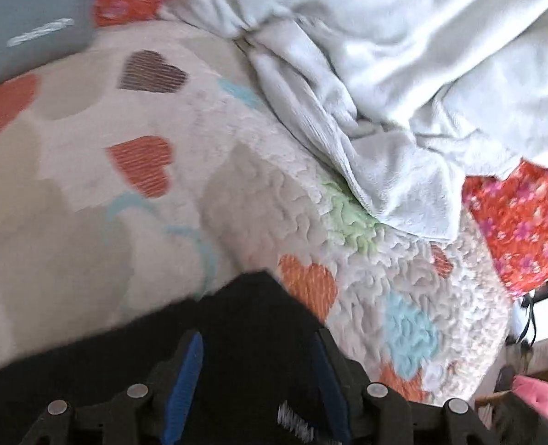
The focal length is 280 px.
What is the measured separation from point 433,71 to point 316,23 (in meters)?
0.147

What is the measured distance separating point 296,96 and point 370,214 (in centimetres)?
14.6

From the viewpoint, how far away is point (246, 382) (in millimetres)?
148

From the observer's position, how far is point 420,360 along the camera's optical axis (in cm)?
23.2

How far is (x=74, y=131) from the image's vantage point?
0.187m

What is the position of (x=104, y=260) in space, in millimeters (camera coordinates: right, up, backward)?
(-112, -22, -163)

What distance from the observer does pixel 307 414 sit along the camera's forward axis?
15.1cm

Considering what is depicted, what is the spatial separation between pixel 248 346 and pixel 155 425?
104mm

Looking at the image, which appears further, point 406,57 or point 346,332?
point 406,57

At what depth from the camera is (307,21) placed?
0.915 ft

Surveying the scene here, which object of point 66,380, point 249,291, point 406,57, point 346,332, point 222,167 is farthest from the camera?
point 406,57

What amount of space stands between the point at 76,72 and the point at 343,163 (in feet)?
0.949

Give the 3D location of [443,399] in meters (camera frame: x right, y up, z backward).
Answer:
(0.197, -0.188, -0.228)

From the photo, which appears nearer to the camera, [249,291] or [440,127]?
[249,291]

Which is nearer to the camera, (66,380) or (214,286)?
(66,380)

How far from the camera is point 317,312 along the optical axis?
0.694 ft

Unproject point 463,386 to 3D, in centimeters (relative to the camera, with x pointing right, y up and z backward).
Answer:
(24.4, -19.2, -25.1)

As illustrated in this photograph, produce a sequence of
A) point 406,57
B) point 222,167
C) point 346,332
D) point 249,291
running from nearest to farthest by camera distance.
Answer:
point 249,291, point 346,332, point 222,167, point 406,57

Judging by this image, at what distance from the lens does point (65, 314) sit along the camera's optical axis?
134 millimetres

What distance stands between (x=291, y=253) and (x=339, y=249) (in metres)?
0.050

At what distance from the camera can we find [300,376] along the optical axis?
159 millimetres

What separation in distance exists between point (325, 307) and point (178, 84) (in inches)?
9.91

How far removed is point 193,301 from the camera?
0.543ft
